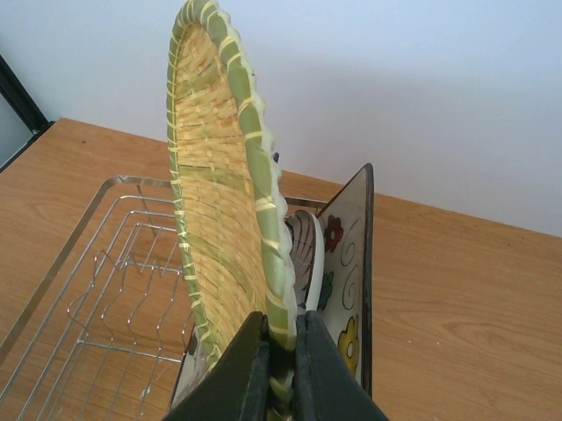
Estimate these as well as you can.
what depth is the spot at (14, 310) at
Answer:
45 centimeters
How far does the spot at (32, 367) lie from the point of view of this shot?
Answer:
41 centimeters
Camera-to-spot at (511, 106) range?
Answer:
39 centimeters
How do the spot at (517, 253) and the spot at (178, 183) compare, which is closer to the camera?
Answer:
the spot at (178, 183)
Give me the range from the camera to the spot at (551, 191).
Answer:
47 centimeters
